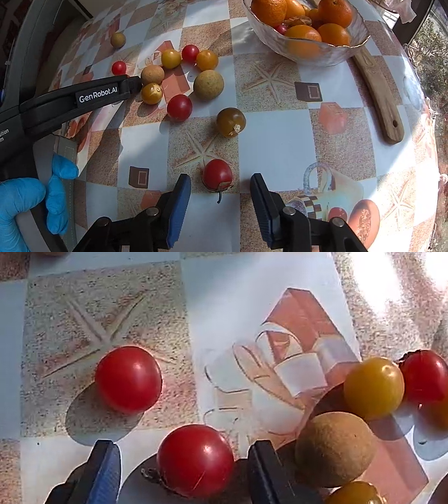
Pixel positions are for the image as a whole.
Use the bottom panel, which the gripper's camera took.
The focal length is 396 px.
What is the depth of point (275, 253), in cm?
15.6
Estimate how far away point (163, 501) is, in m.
0.122
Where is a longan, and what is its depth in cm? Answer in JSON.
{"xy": [335, 448], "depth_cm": 10.7}
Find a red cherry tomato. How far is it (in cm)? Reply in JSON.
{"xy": [194, 461], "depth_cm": 10.9}
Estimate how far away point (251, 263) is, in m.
0.155
